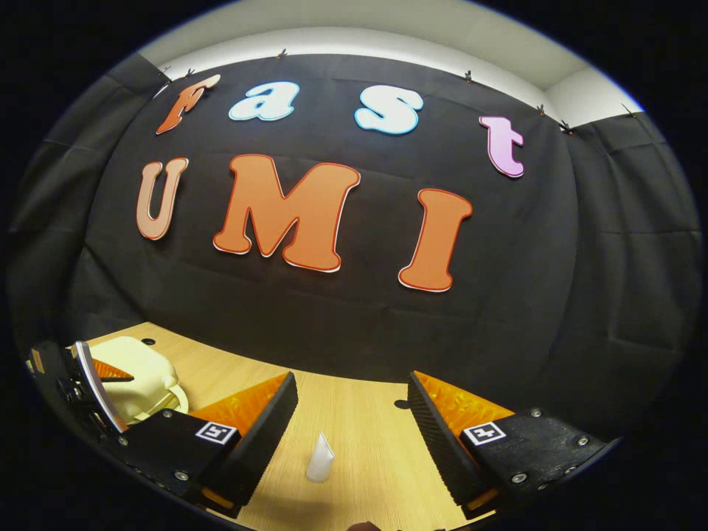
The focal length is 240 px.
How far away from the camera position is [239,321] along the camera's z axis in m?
0.62

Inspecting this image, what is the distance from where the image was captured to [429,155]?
0.56m

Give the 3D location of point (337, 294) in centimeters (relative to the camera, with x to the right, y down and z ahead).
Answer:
(-4.2, 8.4, 59.9)

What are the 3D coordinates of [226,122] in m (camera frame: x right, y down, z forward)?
(-0.392, -0.510, 0.524)

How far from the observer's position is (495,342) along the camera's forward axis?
0.63 metres

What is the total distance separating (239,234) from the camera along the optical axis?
0.56 m

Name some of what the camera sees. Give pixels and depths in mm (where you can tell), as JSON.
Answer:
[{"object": "white tube", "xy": [320, 459]}, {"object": "suitcase", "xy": [130, 361]}, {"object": "table", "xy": [363, 442], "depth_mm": 368}]

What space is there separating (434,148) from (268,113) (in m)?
0.50

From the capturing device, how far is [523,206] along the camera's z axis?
58.2 cm

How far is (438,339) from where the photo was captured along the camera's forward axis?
63.0 cm

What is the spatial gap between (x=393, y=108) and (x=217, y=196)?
575 mm

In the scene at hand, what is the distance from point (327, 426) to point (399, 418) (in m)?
0.19

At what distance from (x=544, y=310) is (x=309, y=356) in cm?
81.8

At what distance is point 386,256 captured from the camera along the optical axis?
1.926 ft

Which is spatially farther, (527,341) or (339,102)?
(527,341)

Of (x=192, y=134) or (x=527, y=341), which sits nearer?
(x=192, y=134)

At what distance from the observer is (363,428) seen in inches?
16.60
